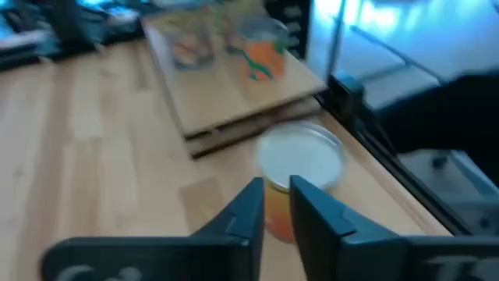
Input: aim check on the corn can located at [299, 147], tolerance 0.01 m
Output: no
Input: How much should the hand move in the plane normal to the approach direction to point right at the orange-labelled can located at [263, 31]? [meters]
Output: 0.005 to the right; 0.080 up
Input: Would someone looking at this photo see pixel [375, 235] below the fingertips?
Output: yes
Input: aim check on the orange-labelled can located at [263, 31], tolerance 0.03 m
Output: no
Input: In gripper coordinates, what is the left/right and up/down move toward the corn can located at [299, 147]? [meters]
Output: 0.029 to the right; 0.020 down
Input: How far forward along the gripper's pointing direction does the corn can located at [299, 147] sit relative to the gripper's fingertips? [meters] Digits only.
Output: 0.100
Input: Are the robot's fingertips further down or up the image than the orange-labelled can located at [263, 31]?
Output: down
